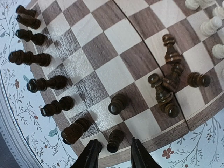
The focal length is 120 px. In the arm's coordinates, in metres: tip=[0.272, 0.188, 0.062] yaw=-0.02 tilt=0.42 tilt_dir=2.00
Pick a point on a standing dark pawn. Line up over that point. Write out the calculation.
Standing dark pawn: pixel (115, 138)
Going straight down, the gripper lands at: (117, 135)
Offset right in the picture ≈ -0.002 m
Offset up in the picture ≈ -0.003 m
Picture right, in the arm's axes = (cos(yaw), sin(yaw)) = (cos(-0.02), sin(-0.02)) = (1.000, -0.020)
Picture up, in the arm's axes = (-sin(yaw), cos(yaw)) = (0.020, 1.000)
Move = offset right × picture right + offset up × picture up = -0.002 × (1.000, -0.020) + (-0.003) × (0.020, 1.000) = (-0.002, -0.003) m
New position = tip + move = (0.272, 0.188) + (-0.002, -0.003) = (0.270, 0.185) m
Length of the move = √((-0.002)² + (-0.003)²) = 0.004 m
Already lined up (within 0.02 m)? 0.004 < 0.02, so yes
